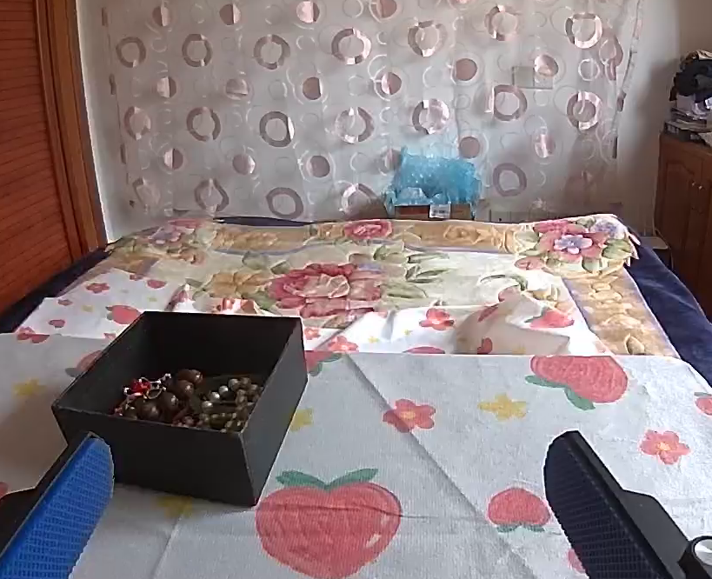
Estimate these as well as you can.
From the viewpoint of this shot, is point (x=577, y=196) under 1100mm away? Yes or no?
no
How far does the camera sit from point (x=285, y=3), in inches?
75.1in
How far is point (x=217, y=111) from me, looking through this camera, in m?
2.111m
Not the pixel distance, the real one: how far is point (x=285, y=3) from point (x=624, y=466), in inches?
82.2in
